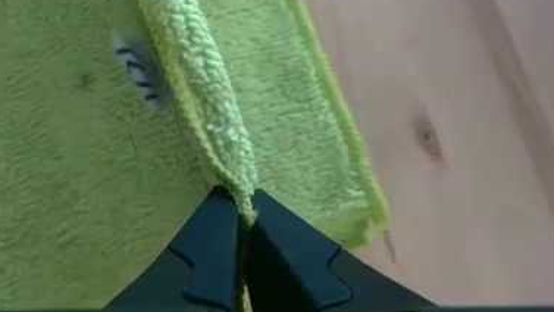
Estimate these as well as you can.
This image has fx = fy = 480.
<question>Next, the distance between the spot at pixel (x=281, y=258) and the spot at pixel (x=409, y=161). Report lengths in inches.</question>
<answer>4.6 inches</answer>
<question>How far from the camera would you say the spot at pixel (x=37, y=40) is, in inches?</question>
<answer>5.2 inches</answer>
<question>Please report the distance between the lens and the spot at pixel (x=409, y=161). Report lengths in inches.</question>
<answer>7.2 inches</answer>
